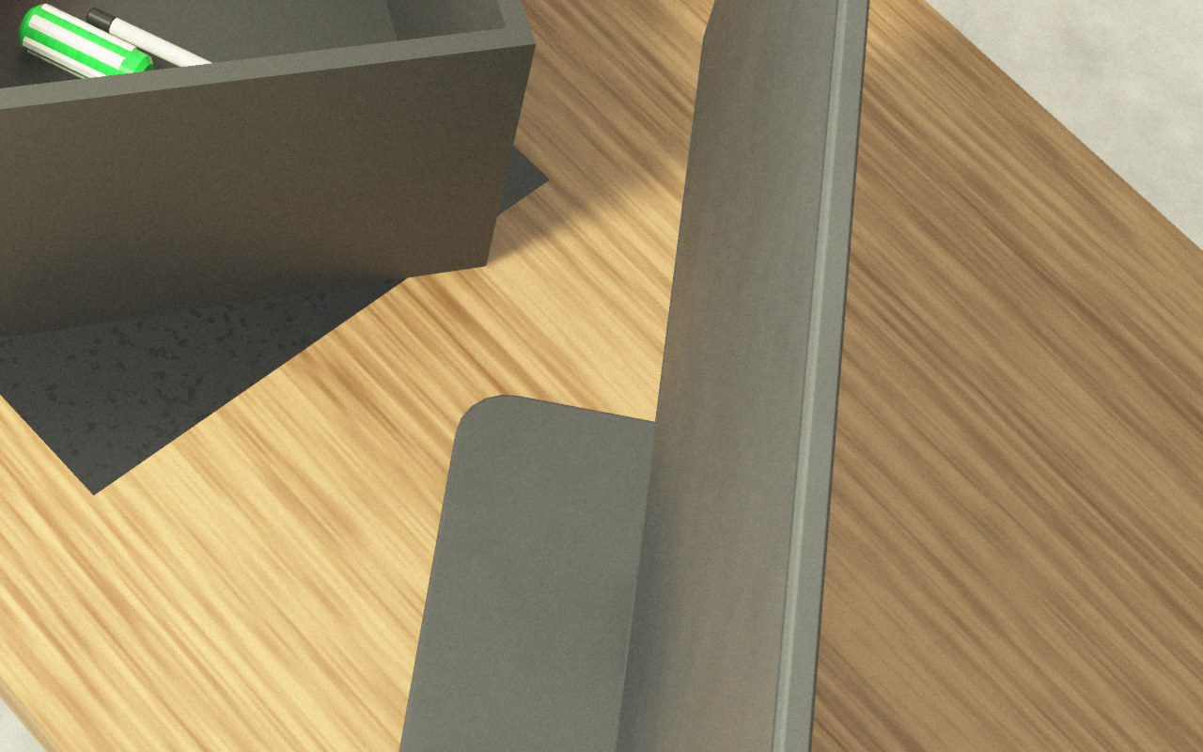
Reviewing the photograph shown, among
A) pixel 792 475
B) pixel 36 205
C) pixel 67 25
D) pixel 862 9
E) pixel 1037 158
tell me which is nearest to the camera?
pixel 792 475

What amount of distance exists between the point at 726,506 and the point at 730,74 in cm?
28.5

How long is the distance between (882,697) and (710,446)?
0.973ft

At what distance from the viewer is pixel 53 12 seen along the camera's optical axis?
118.6 cm

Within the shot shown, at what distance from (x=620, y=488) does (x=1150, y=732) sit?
26.5cm

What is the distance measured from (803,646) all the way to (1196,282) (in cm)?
69.2

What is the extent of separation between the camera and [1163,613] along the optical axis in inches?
45.07

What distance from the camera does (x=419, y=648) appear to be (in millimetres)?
1063

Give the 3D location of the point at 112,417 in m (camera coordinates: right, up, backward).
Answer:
(-0.221, -0.019, -1.106)

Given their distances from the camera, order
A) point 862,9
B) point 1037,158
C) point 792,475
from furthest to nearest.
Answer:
point 1037,158 > point 862,9 > point 792,475

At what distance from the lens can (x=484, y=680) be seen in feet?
3.474

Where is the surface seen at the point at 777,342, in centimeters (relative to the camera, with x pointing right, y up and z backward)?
(5.3, 1.0, -73.1)

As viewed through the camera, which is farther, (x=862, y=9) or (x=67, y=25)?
(x=67, y=25)

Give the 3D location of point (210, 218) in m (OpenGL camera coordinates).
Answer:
(-0.173, 0.070, -1.083)

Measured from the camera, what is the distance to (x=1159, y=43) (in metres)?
2.375

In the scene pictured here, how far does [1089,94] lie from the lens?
2.326 m

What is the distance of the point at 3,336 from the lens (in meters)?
1.117

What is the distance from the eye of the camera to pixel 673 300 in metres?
1.063

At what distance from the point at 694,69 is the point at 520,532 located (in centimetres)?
29.8

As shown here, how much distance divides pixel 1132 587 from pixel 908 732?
0.462ft

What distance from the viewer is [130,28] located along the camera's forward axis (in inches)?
47.54

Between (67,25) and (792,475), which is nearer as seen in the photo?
(792,475)
